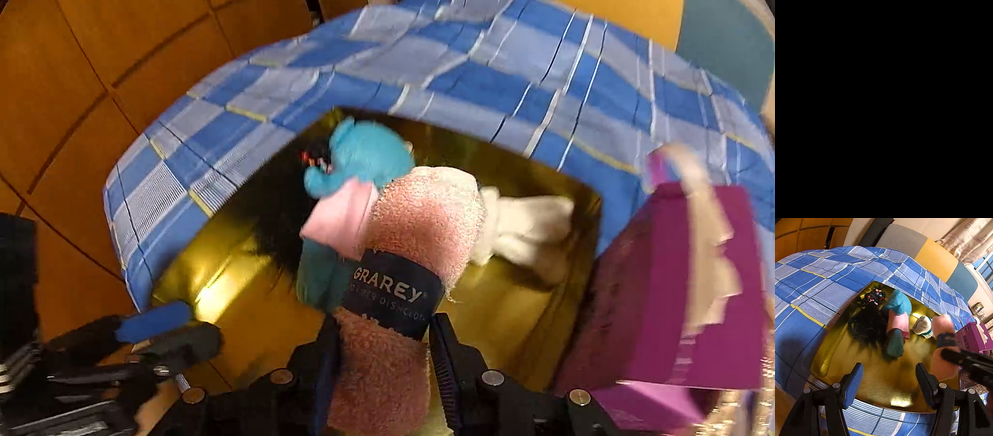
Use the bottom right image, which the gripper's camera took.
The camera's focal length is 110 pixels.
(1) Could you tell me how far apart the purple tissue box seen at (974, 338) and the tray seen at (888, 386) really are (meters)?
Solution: ~0.234 meters
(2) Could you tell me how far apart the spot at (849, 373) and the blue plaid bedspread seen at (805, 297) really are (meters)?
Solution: ~0.231 meters
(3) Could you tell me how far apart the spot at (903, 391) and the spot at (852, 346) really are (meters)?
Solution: ~0.132 meters
